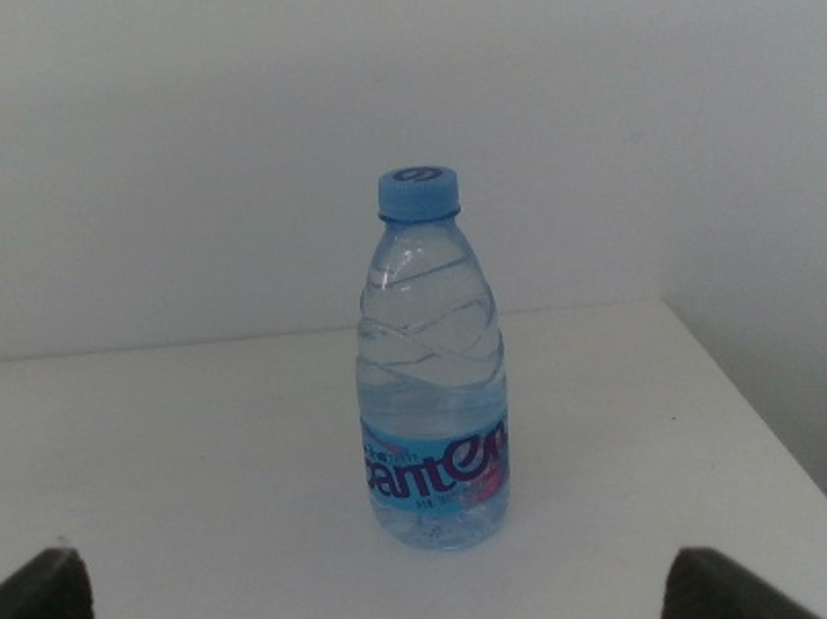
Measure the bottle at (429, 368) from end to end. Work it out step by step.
Actual size ≈ 16.2 cm
Edge pixels: (418, 167), (440, 547)
Apparent size = √((440 − 418)² + (547 − 167)²) = 381 px
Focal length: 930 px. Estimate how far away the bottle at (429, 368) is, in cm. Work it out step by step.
Depth = focal length × actual size / apparent size = 930 × 16.2 / 381 = 39.5 cm
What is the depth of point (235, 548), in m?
0.432
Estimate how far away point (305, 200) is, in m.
0.611
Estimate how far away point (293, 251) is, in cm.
62.9
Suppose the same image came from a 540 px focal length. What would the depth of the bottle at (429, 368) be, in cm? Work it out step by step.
Depth = focal length × actual size / apparent size = 540 × 16.2 / 381 = 23.0 cm
